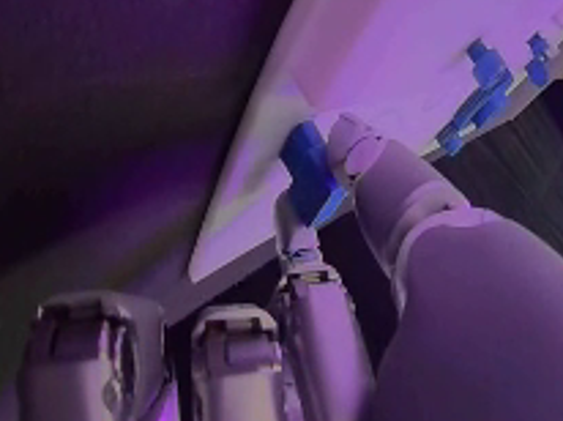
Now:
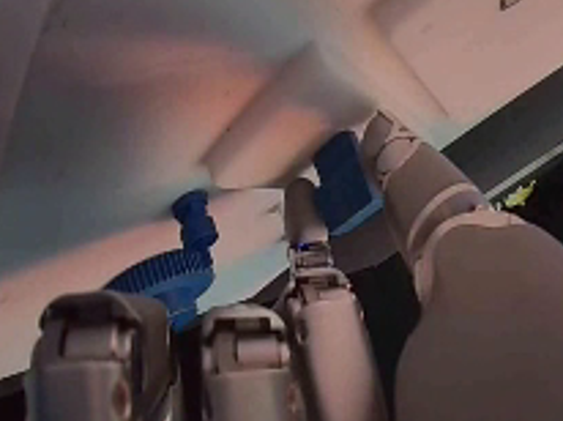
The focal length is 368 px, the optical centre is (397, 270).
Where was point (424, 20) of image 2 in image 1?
out of view
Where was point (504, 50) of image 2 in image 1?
out of view
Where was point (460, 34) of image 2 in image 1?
out of view
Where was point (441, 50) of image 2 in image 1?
out of view
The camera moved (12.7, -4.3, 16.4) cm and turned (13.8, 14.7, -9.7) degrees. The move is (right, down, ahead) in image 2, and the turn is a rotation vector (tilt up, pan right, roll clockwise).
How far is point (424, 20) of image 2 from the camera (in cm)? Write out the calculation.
Match in image 1: out of view, so can't triangulate
Estimated depth ≈ 9.5 cm
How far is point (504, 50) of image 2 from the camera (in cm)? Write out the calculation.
Match in image 1: out of view, so can't triangulate
Estimated depth ≈ 13.8 cm
